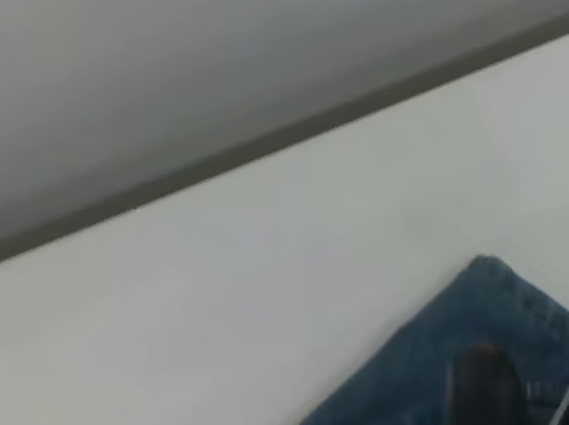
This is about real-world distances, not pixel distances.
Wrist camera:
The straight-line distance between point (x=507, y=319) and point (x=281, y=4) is 22.6 cm.
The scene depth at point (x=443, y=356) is 53.5 cm.
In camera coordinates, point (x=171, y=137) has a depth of 67.1 cm.
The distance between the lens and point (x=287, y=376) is 54.8 cm.
